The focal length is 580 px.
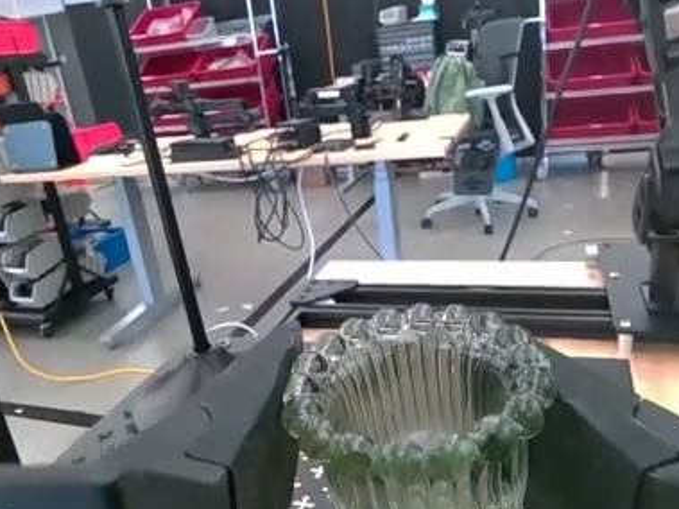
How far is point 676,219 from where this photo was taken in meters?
0.451

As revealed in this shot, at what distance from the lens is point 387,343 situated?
3.76 inches

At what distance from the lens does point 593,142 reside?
3700 mm

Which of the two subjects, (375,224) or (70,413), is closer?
(70,413)

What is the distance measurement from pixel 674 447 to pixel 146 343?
2.627 m

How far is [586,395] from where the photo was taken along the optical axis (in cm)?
7.5

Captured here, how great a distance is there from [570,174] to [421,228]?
1.358 m

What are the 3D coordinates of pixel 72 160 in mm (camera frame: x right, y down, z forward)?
(-1057, -373, 2306)

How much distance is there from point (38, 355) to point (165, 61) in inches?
123.09

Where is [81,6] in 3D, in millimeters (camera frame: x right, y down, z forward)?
(-2081, -2004, 4685)

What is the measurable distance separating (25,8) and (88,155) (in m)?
3.028

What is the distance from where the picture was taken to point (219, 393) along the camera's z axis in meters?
0.077

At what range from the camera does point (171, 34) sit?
473.0 cm

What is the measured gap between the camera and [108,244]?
10.283 ft

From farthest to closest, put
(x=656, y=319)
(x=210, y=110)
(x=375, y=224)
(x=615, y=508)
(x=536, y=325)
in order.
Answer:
(x=375, y=224), (x=210, y=110), (x=536, y=325), (x=656, y=319), (x=615, y=508)

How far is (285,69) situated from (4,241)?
279.6 centimetres

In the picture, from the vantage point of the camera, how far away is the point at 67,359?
2.450m

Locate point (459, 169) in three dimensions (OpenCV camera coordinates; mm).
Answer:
(416, -295, 2005)

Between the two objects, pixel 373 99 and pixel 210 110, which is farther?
pixel 210 110

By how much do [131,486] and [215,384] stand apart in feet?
0.141

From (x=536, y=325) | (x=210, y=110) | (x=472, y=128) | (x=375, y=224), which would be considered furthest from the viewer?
(x=375, y=224)

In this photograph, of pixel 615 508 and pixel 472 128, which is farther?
pixel 472 128

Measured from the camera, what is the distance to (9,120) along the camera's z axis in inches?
89.80
